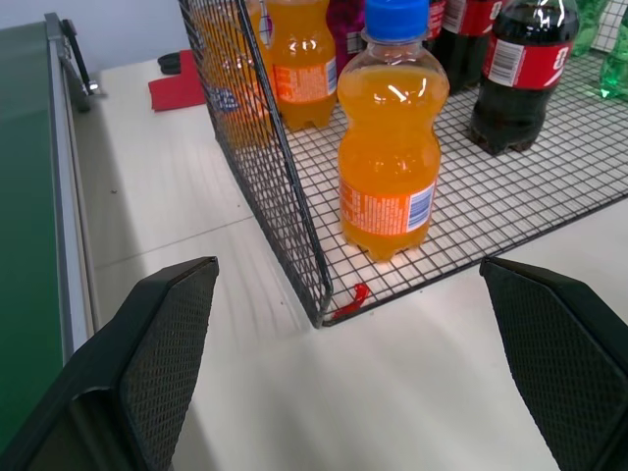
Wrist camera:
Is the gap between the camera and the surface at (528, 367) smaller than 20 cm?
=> Yes
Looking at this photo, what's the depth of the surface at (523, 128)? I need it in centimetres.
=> 33.0 cm
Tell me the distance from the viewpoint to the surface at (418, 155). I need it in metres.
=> 0.218 m
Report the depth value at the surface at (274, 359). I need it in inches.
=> 9.0 in
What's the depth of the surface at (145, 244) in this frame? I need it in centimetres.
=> 30.4 cm
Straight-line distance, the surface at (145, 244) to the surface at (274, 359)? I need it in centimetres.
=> 14.7 cm
